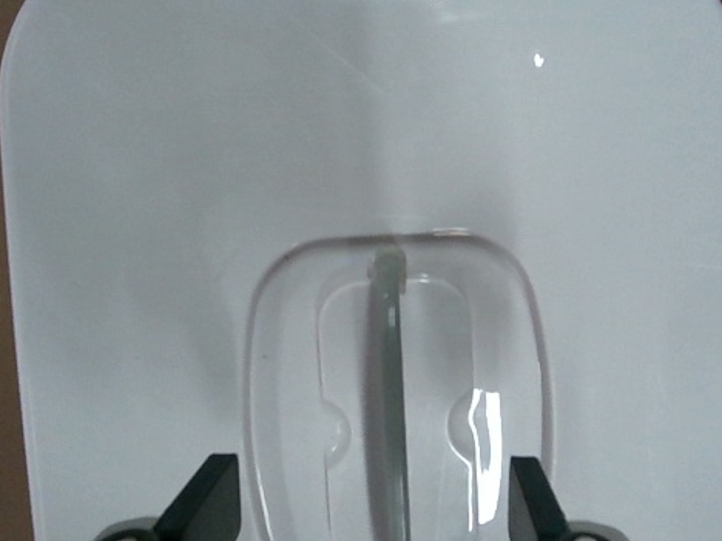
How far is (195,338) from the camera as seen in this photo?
0.609 ft

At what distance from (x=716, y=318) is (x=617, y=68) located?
83 millimetres

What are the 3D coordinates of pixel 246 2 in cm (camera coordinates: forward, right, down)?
(17.5, -3.3, -7.7)

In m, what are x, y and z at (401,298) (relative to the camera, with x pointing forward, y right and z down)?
(0.184, 0.013, 0.009)

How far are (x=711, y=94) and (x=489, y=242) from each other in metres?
0.081

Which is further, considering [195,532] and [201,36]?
[201,36]

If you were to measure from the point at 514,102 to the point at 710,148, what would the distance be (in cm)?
6.2

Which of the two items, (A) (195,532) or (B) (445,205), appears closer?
(A) (195,532)

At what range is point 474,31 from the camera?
0.173 metres

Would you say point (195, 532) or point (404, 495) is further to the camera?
point (404, 495)

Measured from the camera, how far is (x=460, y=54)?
0.174m

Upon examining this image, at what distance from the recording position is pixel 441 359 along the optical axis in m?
0.186

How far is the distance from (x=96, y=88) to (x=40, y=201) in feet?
0.122

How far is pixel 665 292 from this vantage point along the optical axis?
0.583ft

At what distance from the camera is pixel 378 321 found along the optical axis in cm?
18.5

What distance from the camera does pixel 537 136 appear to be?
6.93 inches

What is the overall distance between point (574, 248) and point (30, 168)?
16.4 centimetres

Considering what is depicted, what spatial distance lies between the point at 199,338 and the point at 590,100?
138mm

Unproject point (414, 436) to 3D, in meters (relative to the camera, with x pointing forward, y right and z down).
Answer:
(0.189, 0.017, 0.053)

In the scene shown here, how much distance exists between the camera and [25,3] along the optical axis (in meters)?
0.180

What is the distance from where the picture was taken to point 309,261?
18.4 cm
